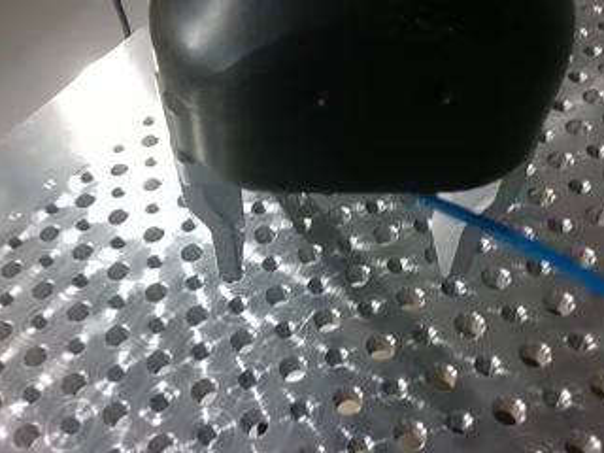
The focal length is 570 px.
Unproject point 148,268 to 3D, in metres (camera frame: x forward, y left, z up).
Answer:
(0.214, 0.058, -0.016)

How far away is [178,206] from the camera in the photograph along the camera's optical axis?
23.3cm

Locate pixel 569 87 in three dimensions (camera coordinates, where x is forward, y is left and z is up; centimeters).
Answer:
(24.1, -11.0, 5.7)

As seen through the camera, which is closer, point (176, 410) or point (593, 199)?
point (176, 410)

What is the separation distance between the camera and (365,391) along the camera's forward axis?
0.559 ft

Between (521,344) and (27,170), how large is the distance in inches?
8.63

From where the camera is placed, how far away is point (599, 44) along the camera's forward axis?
256mm

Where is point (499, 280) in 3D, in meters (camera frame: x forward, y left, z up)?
(0.190, -0.065, -0.018)

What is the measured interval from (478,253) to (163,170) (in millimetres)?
135

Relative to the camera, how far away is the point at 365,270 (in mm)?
199

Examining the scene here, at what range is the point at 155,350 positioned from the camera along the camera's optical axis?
0.626ft

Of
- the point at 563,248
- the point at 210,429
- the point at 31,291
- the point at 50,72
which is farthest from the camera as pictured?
the point at 50,72

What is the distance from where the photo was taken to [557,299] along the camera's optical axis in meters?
0.182

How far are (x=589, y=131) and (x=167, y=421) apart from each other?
18.6 cm

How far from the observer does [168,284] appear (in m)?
0.208

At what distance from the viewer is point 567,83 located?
0.242m

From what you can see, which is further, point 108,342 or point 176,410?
point 108,342

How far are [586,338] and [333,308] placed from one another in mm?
77

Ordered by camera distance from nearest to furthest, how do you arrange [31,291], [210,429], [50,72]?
[210,429], [31,291], [50,72]

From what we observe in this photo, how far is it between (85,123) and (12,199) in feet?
0.169

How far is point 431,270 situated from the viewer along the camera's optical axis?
7.63 inches

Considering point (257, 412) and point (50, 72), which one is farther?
point (50, 72)

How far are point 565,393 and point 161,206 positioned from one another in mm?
160
